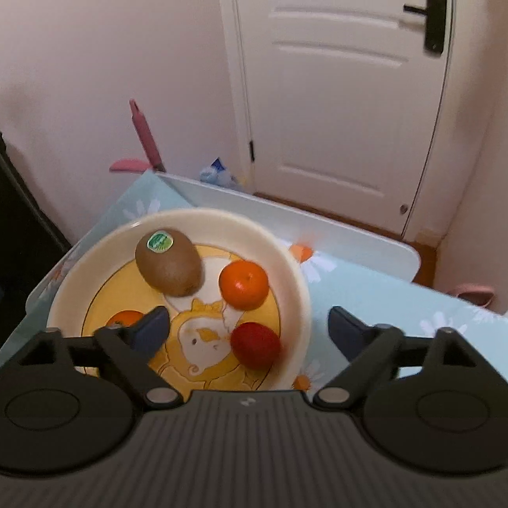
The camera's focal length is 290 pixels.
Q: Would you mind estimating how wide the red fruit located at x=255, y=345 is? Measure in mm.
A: 30 millimetres
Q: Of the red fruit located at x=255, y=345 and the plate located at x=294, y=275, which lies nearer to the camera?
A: That would be the red fruit.
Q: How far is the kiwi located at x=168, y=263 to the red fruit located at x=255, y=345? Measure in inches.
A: 3.5 inches
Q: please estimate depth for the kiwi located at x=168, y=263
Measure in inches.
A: 8.5 inches or so.
